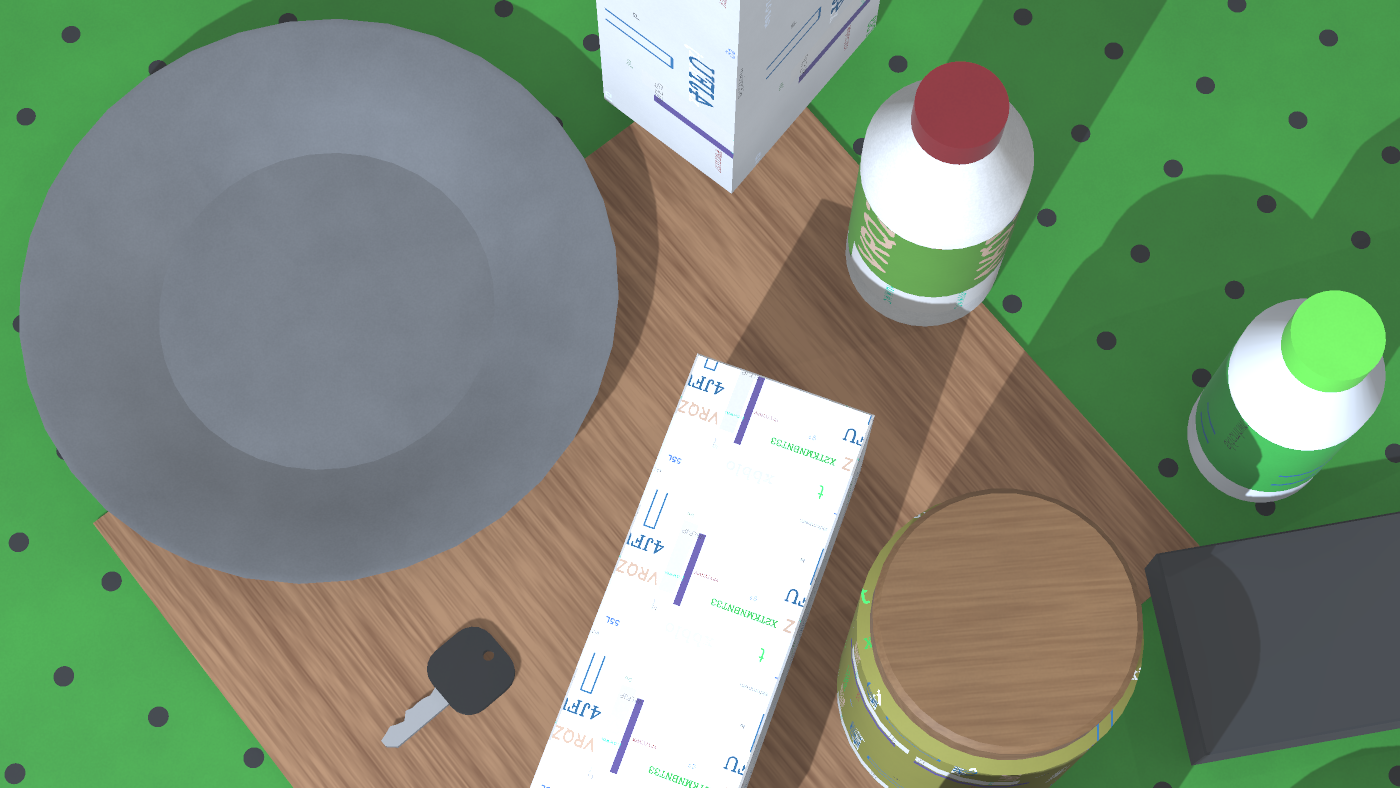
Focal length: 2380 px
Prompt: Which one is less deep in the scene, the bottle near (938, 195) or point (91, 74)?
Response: The bottle near (938, 195).

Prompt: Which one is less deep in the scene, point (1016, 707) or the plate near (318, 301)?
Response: Point (1016, 707).

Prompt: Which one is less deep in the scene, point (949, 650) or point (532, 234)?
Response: Point (949, 650).

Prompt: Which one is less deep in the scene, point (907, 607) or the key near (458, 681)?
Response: Point (907, 607).

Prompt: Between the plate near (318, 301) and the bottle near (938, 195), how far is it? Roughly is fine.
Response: 239 mm.

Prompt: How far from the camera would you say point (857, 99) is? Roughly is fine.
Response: 900 mm.

